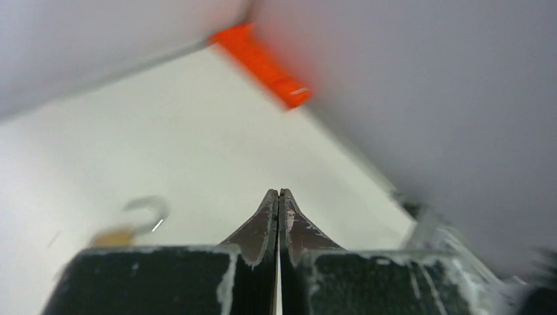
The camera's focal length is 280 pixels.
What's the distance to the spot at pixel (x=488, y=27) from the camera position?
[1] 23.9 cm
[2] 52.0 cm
2

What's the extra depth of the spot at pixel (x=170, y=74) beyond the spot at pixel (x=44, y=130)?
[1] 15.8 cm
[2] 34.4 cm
1

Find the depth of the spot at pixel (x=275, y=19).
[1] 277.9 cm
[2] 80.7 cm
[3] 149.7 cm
2

